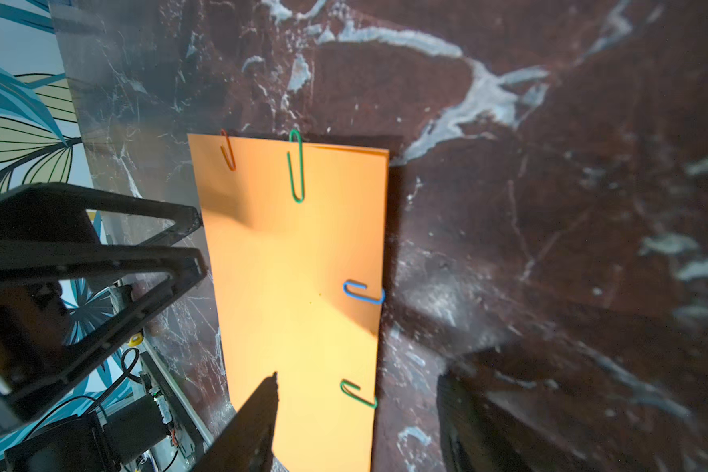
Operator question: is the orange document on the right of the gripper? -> no
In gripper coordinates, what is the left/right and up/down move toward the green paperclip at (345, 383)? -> left by 0.6 centimeters / down by 2.7 centimeters
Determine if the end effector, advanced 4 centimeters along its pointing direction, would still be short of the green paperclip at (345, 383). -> no
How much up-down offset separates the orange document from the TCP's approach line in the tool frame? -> up by 2.4 centimeters
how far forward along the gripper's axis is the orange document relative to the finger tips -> about 5.3 centimeters
